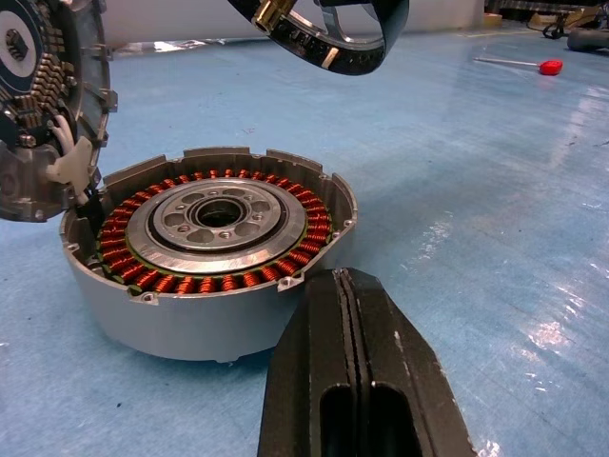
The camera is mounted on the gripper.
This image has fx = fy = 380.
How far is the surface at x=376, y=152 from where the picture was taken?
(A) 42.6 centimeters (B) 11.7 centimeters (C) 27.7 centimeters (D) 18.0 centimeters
C

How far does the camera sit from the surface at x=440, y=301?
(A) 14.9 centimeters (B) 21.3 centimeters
A

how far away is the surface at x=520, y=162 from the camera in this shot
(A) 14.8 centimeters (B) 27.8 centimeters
B

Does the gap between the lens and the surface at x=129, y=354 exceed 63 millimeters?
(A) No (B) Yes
B

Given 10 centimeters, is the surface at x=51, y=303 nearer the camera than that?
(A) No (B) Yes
A

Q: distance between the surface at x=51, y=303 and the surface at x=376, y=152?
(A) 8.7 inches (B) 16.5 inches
A

